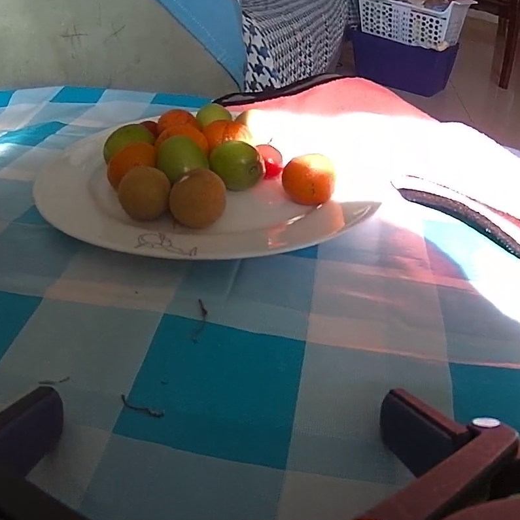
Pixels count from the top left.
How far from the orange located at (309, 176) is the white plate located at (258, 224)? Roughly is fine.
4 cm.
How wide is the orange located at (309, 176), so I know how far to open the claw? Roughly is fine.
3 cm.
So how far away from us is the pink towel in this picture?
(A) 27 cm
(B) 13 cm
A
